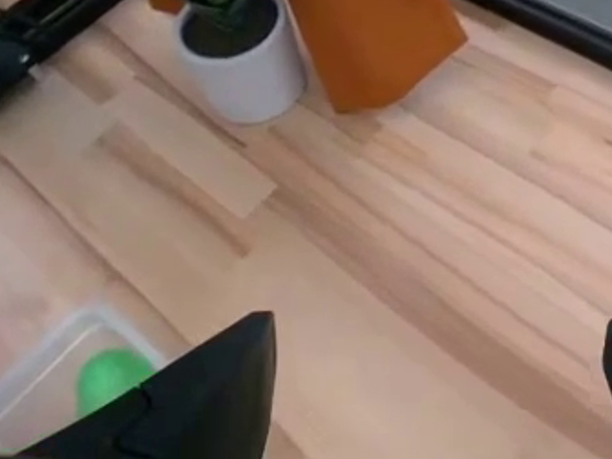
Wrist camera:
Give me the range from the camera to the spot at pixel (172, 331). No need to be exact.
Close to 0.45 m.
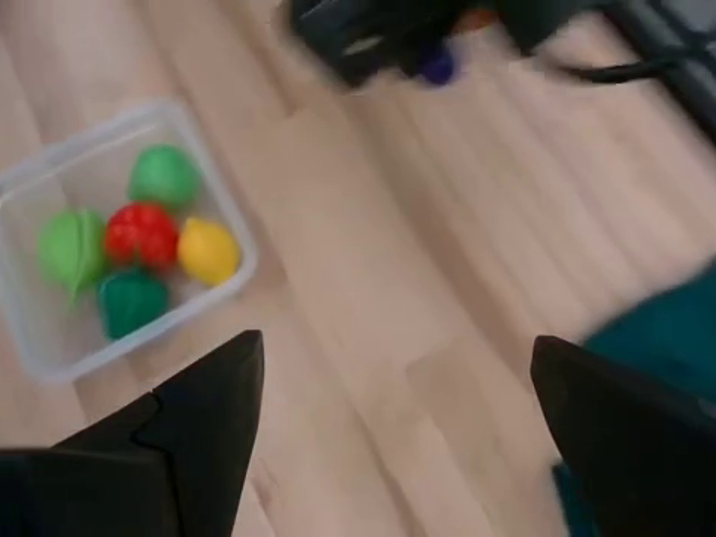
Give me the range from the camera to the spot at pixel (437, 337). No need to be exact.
Close to 0.39 m.
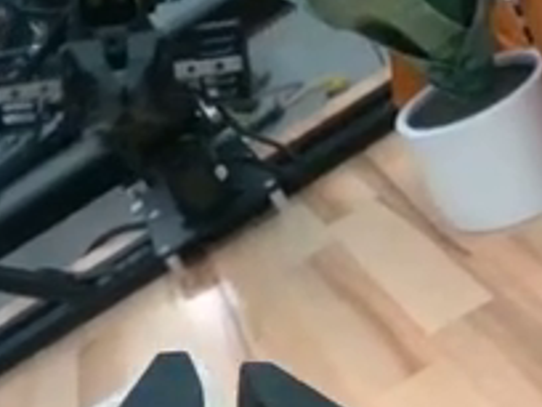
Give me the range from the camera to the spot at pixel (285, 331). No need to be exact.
Close to 0.58 m.
